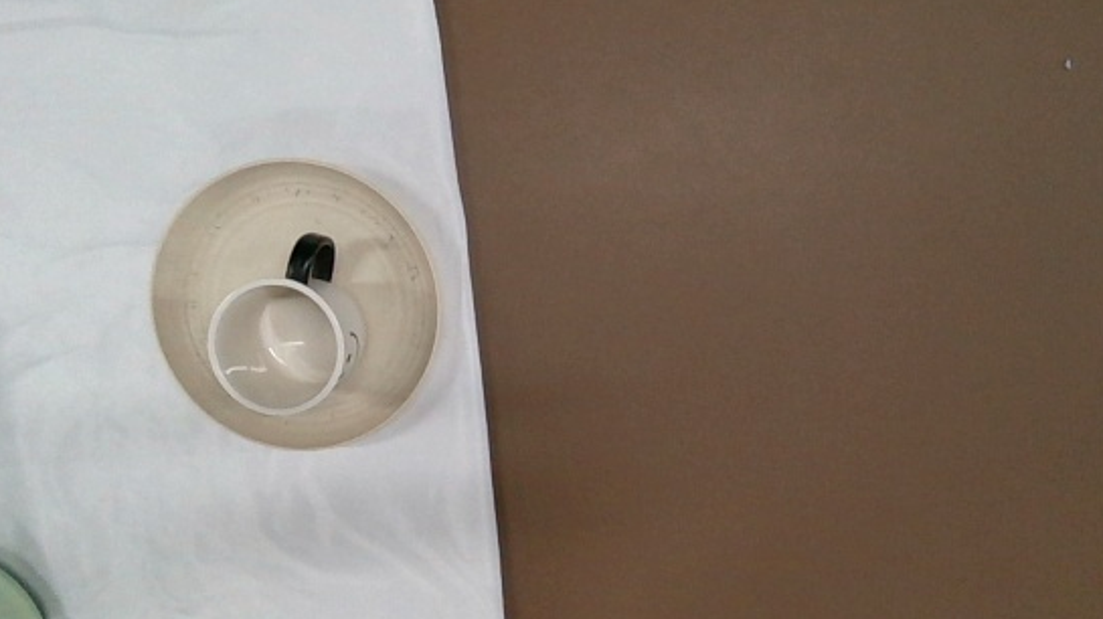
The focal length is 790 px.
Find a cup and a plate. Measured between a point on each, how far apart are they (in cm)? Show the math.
Cup: at (286, 336), depth ≈ 62.7 cm
Plate: at (231, 237), depth ≈ 61.4 cm
Gap across the image ≈ 8.7 cm
Depth gap = 62.7 - 61.4 = 1.3 cm
Distance = √(gap across the image² + depth gap²) = √(8.7² + 1.3²) = 8.8 cm
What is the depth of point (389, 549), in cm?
65.8
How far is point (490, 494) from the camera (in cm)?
65.2
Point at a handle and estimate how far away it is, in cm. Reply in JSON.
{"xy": [312, 255], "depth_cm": 55.6}
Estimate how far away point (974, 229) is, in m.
0.616
